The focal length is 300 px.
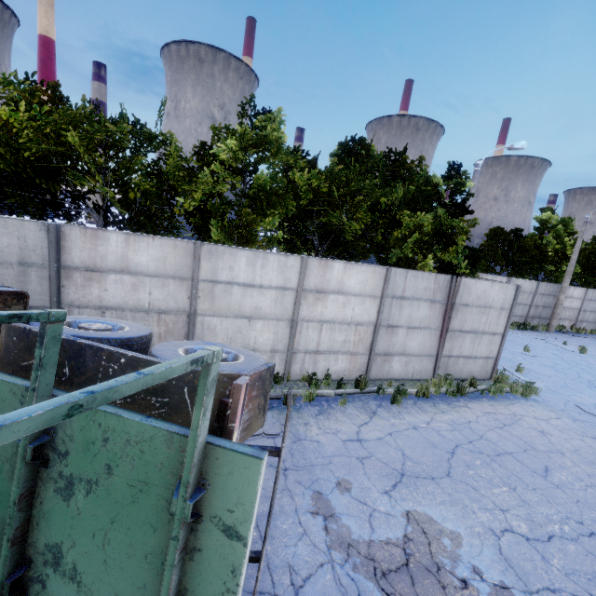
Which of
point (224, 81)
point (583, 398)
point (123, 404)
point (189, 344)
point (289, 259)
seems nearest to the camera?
point (123, 404)

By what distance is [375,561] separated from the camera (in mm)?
4133

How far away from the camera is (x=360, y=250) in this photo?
13.1 meters

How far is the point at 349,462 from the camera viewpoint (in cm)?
595

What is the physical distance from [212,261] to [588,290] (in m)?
31.7

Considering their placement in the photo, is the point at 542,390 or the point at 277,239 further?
the point at 542,390

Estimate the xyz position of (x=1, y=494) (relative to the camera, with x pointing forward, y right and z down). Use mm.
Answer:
(2562, -2550, 1694)

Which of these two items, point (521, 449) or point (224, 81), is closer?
point (521, 449)

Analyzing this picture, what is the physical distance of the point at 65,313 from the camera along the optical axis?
245 centimetres

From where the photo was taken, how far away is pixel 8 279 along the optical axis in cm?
630

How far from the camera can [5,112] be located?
21.8 feet

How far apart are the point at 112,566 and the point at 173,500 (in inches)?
36.3

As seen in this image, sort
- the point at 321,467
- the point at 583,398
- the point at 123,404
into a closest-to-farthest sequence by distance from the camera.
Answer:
the point at 123,404 < the point at 321,467 < the point at 583,398

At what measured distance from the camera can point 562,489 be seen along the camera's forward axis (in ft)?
20.0

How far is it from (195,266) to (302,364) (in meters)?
4.15

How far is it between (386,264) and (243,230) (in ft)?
25.8

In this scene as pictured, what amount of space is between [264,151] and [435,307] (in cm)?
746

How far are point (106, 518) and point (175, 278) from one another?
567 centimetres

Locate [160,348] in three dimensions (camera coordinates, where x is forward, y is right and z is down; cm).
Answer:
(316, -146, 54)

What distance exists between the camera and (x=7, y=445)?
8.39 ft

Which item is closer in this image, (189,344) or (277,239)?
(189,344)

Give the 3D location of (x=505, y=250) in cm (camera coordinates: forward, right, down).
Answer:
(2625, 1825, -414)

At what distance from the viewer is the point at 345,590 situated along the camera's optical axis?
3.72 metres
